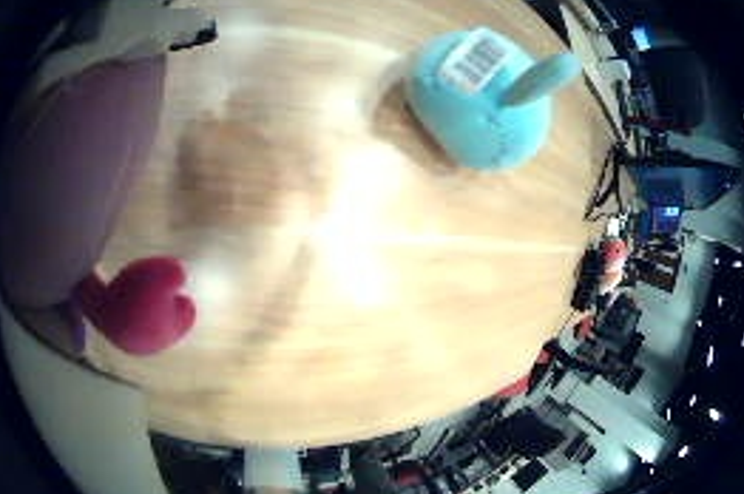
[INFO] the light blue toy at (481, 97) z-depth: 10.0 centimeters
